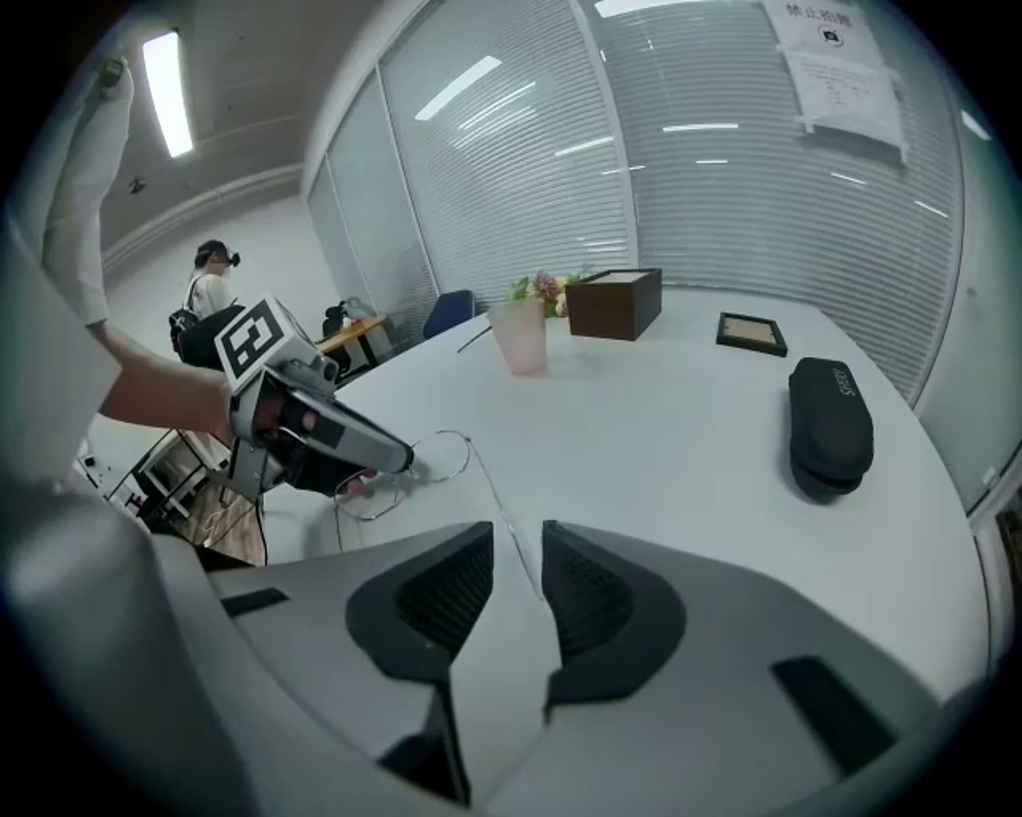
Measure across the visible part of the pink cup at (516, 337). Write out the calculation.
Real size ≈ 6.5 cm
Edge pixels: (497, 340), (545, 335)
Apparent size = sqrt((545 - 497)^2 + (340 - 335)^2) = 48 px
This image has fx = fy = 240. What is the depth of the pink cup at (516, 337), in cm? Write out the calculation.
Distance from the camera = focal length * real size / apparent size = 240 * 6.5 / 48 = 32.5 cm
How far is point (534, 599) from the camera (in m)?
0.120
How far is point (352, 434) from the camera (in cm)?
16.0
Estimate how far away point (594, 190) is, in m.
0.610
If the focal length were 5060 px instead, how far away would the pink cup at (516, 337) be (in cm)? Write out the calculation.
Distance from the camera = focal length * real size / apparent size = 5060 * 6.5 / 48 = 685.2 cm
